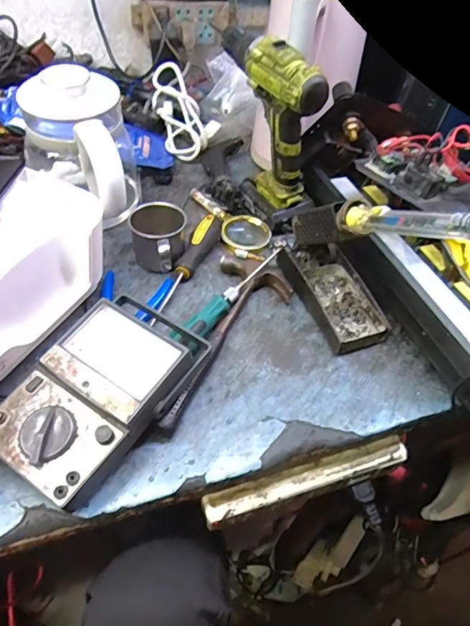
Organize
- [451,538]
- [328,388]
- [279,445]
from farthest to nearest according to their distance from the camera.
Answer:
1. [451,538]
2. [328,388]
3. [279,445]

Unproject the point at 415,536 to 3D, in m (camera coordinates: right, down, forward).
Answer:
(0.454, 0.561, 1.137)

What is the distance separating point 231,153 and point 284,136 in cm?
20.6

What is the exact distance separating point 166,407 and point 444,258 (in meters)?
0.36

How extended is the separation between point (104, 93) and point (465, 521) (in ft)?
4.19

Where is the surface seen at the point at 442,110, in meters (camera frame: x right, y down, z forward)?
(0.303, -0.295, 0.660)

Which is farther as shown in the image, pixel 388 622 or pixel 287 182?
pixel 388 622

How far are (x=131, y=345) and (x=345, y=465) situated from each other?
0.804ft

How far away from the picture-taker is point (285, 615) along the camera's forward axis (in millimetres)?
1030

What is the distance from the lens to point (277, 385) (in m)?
0.48

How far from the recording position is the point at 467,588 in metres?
1.10

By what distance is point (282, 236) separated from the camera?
635 mm

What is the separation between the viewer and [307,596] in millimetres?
1042

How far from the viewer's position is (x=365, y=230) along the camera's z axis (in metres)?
0.46

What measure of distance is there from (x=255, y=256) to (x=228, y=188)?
12.8 cm

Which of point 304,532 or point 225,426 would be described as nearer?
point 225,426

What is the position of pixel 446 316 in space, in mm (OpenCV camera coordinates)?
(217, 4, 463)

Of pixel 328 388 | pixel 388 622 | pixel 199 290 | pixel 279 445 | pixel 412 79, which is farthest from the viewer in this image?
pixel 388 622

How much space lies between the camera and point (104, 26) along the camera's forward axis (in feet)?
2.75

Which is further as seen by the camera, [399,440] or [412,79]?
[412,79]

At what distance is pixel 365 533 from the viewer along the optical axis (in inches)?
42.80

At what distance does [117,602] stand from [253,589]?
0.80 m

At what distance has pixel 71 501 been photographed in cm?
35.6
